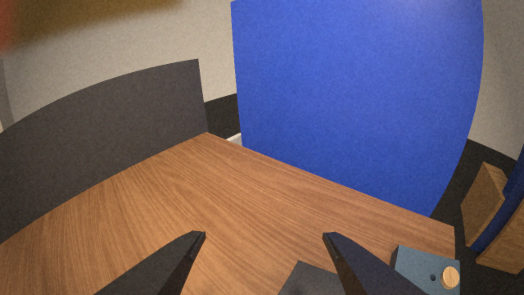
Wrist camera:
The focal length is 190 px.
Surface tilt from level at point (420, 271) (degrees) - 0°
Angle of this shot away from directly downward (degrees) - 62°
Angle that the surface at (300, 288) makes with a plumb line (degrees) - 90°
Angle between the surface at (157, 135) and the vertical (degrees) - 0°
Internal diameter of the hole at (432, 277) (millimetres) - 14 mm
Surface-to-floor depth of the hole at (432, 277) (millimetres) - 13 mm
